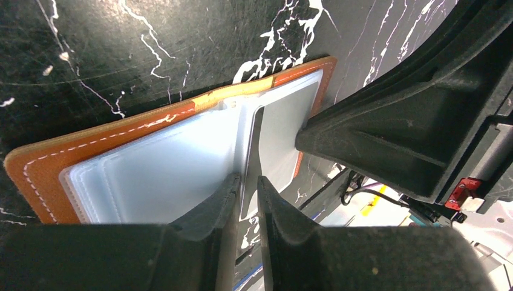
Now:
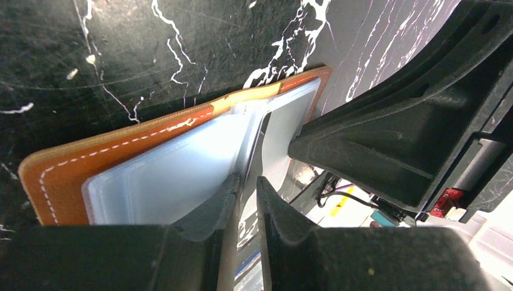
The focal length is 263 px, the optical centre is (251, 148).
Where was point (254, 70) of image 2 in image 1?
[244, 63]
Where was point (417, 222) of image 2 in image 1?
[452, 224]
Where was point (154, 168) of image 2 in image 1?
[141, 159]
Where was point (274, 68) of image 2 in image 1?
[267, 60]
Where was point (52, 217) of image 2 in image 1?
[44, 206]
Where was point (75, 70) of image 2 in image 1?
[50, 66]
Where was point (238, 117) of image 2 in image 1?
[226, 113]
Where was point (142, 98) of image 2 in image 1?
[123, 92]
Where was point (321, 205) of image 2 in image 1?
[345, 203]
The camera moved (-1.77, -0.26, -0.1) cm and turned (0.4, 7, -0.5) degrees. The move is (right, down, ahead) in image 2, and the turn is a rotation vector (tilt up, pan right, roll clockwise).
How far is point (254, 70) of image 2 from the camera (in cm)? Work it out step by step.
Match in image 1: (244, 63)
Lens distortion: small
Corrected for the turn = (244, 63) rotated by (-0.4, -7, 0.5) degrees = (212, 64)
Shift in x = 212 − 254 = -42 px
Pixels from centre = 212 − 251 = -39 px
Depth = (focal length × move right − pixels from centre × move ahead) / shift = (263 × (-1.77) − (-39) × (-0.1)) / (-42) = (-465.51 − 3.9) / (-42) = -469.41 / (-42) = 11.2 cm
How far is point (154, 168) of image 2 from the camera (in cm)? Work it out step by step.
Match in image 1: (141, 159)
Lens distortion: small
Corrected for the turn = (141, 159) rotated by (-0.4, -7, 0.5) degrees = (101, 160)
Shift in x = 101 − 154 = -53 px
Pixels from centre = 101 − 251 = -150 px
Depth = (focal length × move right − pixels from centre × move ahead) / shift = (263 × (-1.77) − (-150) × (-0.1)) / (-53) = (-465.51 − 15) / (-53) = -480.51 / (-53) = 9.1 cm
